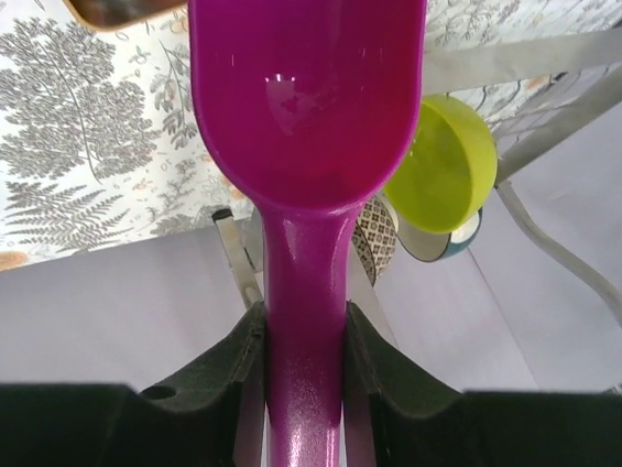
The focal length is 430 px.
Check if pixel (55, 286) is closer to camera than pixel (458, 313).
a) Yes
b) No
a) Yes
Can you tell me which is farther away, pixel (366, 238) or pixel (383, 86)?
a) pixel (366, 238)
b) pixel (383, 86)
a) pixel (366, 238)
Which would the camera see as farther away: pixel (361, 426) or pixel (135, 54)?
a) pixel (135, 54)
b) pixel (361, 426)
a) pixel (135, 54)
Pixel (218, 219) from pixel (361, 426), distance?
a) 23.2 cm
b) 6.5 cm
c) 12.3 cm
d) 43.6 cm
d) 43.6 cm
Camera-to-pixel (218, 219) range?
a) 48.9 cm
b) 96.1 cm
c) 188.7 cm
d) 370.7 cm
a) 48.9 cm
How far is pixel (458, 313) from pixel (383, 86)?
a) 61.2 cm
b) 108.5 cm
a) 61.2 cm
